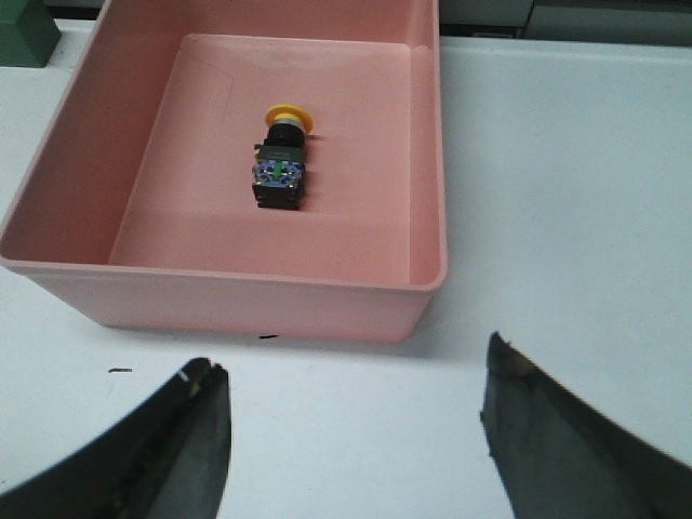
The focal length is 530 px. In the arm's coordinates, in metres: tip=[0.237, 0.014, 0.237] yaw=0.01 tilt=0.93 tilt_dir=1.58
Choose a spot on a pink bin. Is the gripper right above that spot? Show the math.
Pink bin: pixel (135, 221)
Spot straight below the gripper: (358, 518)
Offset right in the image ≈ -0.162 m
Offset up in the image ≈ 0.199 m
Image right, in the arm's axes = (cos(yaw), sin(yaw)) = (cos(0.01), sin(0.01)) = (1.000, 0.010)
Image up, in the arm's axes = (-sin(yaw), cos(yaw)) = (-0.010, 1.000)
Move = offset right * image right + offset up * image up = -0.162 * (1.000, 0.010) + 0.199 * (-0.010, 1.000) = (-0.164, 0.197) m
Goal = tip + move = (0.237, 0.014) + (-0.164, 0.197) = (0.073, 0.211) m
Length of the move = sqrt((-0.164)^2 + 0.197^2) = 0.256 m
Lined up (within 0.02 m)? 0.256 >= 0.02, so no
